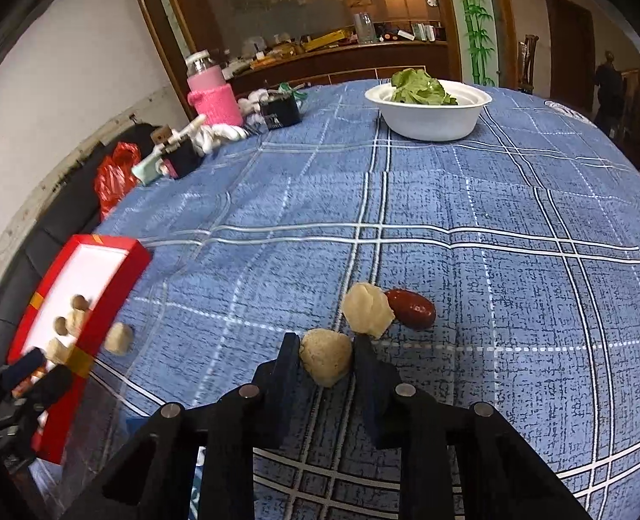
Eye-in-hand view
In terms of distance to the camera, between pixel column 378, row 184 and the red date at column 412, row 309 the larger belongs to pixel column 378, row 184.
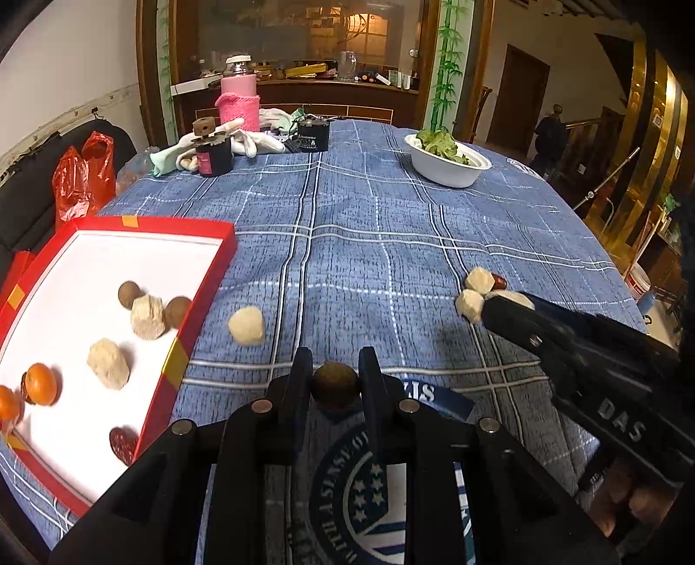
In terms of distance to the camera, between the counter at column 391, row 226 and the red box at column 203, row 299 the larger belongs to the counter.
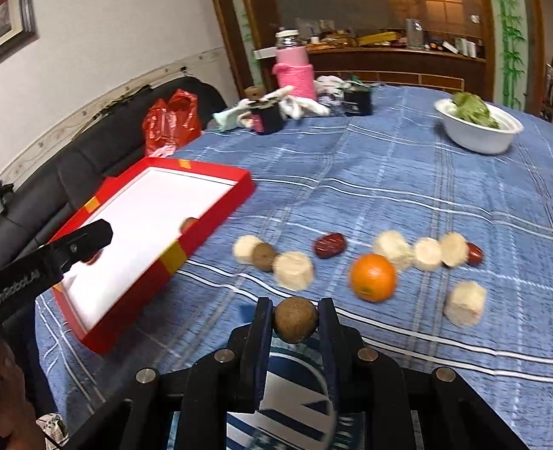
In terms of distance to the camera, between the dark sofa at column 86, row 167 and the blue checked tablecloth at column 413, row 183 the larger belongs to the dark sofa.
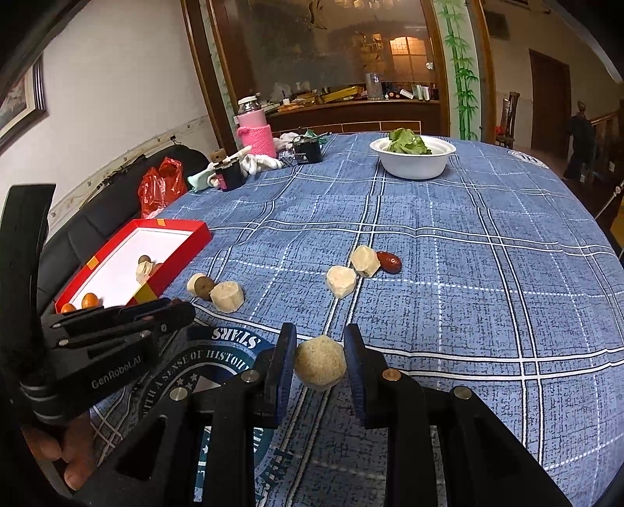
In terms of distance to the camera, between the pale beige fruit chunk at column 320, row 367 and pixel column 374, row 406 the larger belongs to the pale beige fruit chunk at column 320, row 367.
